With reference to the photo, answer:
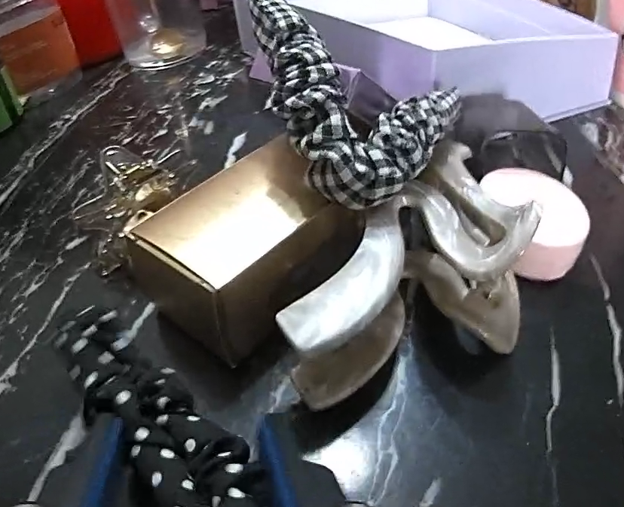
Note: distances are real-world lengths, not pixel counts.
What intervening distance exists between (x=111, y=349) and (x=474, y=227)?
0.121 m

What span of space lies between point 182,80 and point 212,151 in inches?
4.97

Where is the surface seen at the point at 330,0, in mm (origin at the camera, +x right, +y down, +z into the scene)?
(30, -230, 382)

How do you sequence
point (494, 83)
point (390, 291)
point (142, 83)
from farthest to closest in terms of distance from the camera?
point (142, 83), point (494, 83), point (390, 291)

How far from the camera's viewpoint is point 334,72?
135 millimetres

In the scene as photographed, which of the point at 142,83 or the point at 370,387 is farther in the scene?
the point at 142,83

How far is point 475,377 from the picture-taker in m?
0.141

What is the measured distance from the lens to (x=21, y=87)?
1.053 feet

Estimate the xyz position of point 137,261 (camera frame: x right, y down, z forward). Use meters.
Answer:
(-0.056, 0.002, 0.142)

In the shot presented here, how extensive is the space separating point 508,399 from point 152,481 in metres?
0.109

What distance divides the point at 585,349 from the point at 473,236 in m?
0.065

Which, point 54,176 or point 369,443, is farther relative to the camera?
point 54,176

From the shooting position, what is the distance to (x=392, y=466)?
12.0 centimetres

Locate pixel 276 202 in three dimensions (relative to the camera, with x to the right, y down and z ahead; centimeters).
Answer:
(-1.1, -1.6, 14.4)

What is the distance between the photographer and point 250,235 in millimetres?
132

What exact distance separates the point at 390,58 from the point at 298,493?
0.209 metres

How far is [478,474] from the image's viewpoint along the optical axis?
0.384 feet

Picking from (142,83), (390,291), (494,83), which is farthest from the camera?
(142,83)

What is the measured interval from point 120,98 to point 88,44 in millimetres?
120

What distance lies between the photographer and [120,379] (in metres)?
0.120

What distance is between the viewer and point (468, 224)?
143 millimetres

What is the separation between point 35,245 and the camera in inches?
7.67

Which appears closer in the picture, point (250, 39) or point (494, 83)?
point (494, 83)
